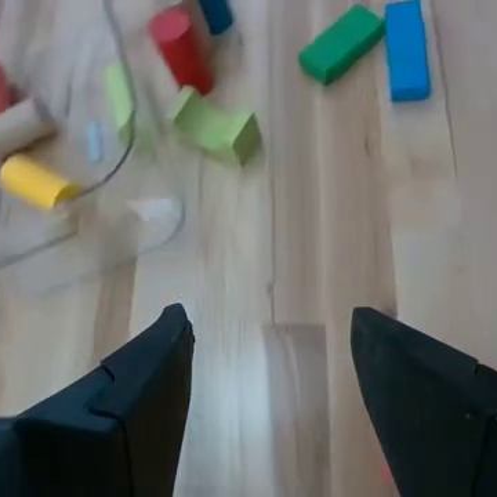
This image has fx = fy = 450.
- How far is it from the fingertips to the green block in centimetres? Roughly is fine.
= 28
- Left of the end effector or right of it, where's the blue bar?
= right
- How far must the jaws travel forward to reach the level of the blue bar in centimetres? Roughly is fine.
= 24
